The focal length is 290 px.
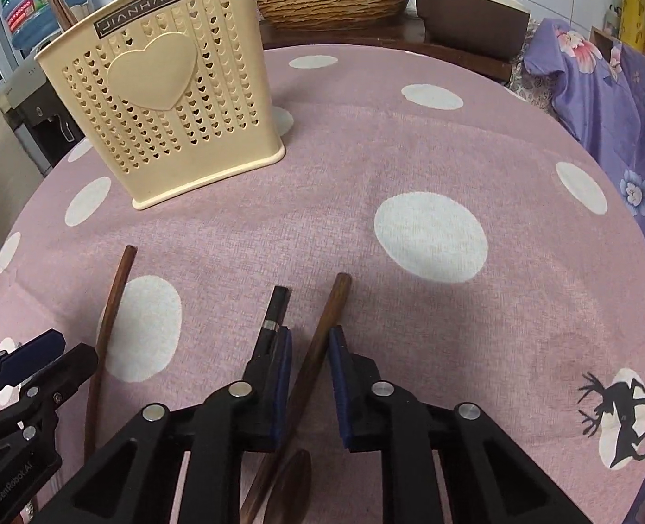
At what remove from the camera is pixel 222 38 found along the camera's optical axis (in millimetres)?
115

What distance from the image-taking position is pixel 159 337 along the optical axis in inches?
5.26

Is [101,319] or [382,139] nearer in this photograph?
[101,319]

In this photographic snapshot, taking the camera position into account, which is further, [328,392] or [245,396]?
[328,392]

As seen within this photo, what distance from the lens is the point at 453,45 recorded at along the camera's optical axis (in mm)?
374

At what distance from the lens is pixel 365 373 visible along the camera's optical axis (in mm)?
90

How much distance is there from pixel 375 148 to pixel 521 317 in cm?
15.5

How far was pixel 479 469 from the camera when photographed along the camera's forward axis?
45mm

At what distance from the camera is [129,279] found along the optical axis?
0.512 ft

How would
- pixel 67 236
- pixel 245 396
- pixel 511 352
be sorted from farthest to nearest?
1. pixel 67 236
2. pixel 511 352
3. pixel 245 396

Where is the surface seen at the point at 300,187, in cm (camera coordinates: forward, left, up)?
(18.5, 1.5, 5.0)

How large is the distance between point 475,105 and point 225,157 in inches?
10.32

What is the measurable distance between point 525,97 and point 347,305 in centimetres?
59.5

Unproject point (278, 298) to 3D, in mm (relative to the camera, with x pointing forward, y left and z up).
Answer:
(139, 22, -18)

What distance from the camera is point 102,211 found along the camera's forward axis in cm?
20.0

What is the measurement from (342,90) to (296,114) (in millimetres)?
70

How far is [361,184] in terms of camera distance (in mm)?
182

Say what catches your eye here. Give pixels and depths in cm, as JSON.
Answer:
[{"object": "black chopstick", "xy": [274, 312], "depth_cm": 13.5}, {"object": "wooden spoon", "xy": [290, 487], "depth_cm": 8.7}]
